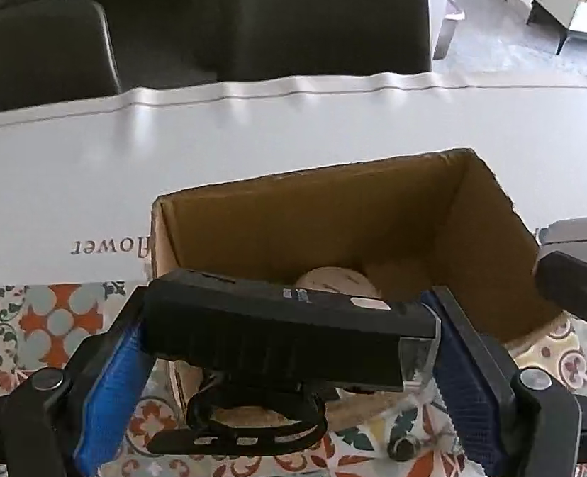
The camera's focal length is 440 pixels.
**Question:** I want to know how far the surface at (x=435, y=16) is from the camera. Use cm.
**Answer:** 141.5

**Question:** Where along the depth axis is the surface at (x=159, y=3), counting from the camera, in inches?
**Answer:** 83.9

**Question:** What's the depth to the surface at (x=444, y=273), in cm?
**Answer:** 39.0

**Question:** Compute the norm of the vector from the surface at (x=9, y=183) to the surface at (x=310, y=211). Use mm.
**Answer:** 406

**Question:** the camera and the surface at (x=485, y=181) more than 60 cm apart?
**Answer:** Nope.

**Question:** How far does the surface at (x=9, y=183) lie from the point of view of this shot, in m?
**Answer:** 0.468

